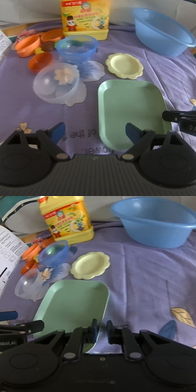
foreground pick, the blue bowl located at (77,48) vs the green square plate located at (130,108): the green square plate
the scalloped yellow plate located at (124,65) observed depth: 27.6 centimetres
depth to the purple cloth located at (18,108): 19.9 centimetres
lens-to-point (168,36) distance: 22.9 centimetres
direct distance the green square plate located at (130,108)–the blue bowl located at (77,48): 22.3 centimetres
